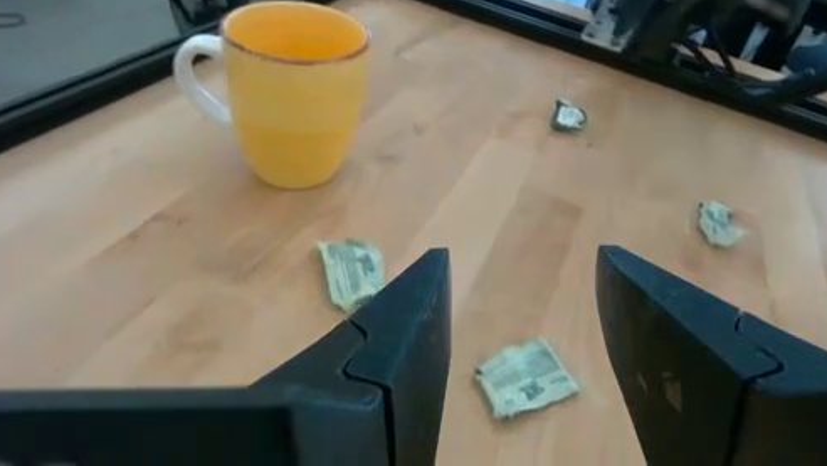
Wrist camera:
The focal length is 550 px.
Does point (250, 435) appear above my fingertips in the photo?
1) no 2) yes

1

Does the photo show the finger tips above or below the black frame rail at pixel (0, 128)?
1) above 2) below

2

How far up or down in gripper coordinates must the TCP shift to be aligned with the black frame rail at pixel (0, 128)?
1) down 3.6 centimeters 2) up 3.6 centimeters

1

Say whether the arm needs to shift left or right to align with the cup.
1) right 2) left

2

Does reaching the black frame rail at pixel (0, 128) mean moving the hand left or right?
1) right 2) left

2

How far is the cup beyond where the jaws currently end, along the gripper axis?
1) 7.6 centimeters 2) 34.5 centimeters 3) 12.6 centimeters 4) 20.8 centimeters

4

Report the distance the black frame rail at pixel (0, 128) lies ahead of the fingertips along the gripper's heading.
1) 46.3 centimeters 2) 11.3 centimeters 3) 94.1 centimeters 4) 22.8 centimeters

4

